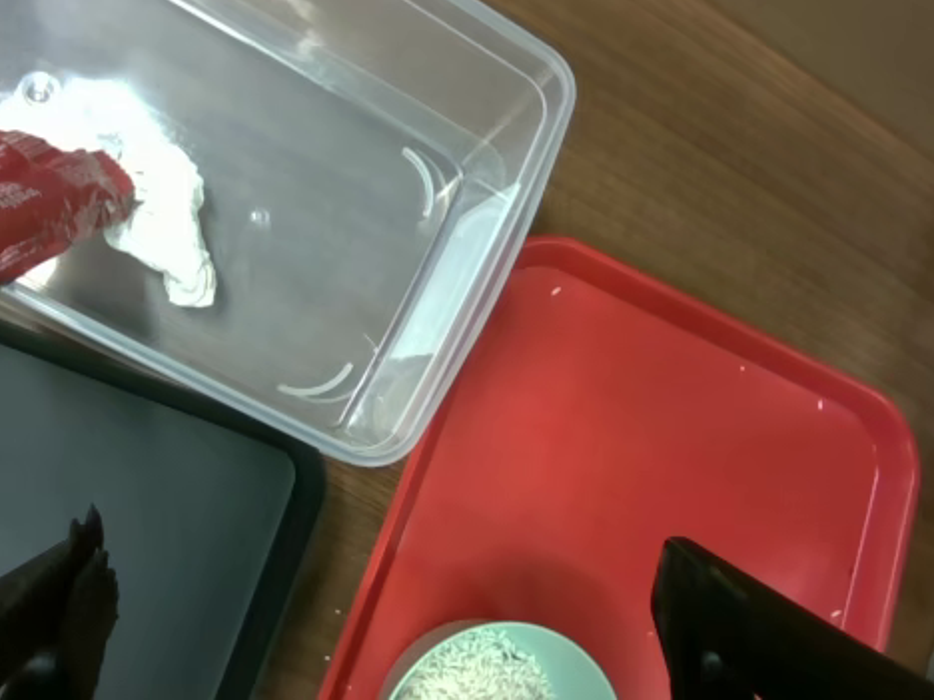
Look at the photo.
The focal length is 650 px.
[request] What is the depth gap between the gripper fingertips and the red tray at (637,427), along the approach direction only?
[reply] ~23.3 cm
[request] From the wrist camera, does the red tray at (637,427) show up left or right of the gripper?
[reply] right
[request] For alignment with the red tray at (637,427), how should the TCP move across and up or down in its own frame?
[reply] right by 14.2 cm, then down by 12.9 cm
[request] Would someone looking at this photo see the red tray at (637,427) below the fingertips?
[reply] no
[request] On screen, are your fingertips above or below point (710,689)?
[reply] above
